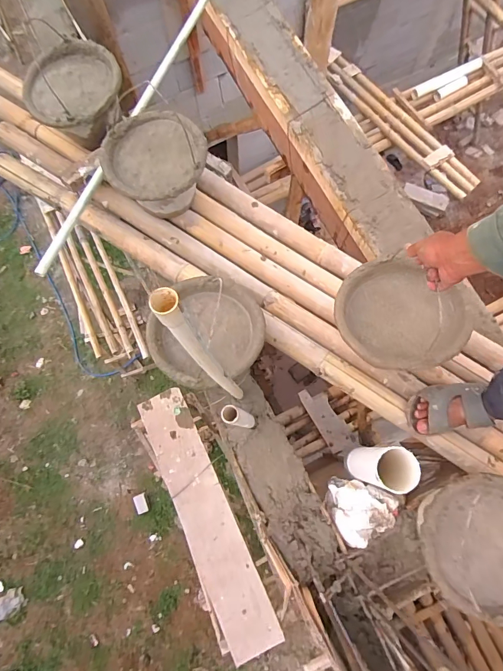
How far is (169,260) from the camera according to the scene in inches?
40.31

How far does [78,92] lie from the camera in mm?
1029

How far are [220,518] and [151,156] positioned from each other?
2197mm

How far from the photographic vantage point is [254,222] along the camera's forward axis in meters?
1.092

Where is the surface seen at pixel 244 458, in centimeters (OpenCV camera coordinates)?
(-1.8, 29.9, 94.4)

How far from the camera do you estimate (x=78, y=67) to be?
1.059 meters

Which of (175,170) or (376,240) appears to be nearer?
(175,170)

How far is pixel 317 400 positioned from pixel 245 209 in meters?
1.625

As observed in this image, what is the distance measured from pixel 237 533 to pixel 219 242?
200.5 centimetres

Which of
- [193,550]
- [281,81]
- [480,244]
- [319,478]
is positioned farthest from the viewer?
[193,550]

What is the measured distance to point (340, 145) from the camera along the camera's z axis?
118.9 cm

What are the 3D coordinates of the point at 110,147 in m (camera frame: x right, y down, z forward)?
(-0.348, -0.463, 0.956)

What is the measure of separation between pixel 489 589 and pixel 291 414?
1751 millimetres

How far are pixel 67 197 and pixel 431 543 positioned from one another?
1.215 m

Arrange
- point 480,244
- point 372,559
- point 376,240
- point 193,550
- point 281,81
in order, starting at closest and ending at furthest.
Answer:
point 480,244
point 372,559
point 376,240
point 281,81
point 193,550

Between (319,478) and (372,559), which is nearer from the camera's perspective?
(372,559)

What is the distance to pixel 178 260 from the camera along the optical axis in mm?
1026

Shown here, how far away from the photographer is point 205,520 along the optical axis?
2450mm

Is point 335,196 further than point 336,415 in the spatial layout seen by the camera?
No

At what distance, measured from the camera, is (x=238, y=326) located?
36.09 inches

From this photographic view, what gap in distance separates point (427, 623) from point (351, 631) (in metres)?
1.526

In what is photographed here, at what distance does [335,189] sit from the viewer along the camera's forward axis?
3.849ft

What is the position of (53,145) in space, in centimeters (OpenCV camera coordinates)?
(-59.3, -57.0, 116.3)
